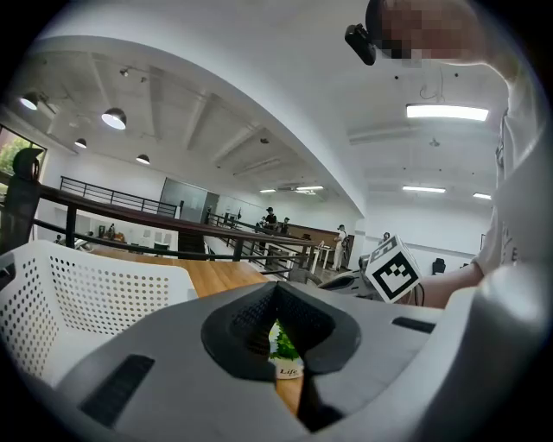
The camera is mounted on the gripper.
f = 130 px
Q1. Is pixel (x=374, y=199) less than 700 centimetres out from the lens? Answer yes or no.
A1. Yes

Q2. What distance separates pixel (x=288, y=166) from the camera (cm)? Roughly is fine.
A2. 469 centimetres or so.

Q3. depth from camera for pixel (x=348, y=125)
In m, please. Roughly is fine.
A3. That's 2.25 metres.

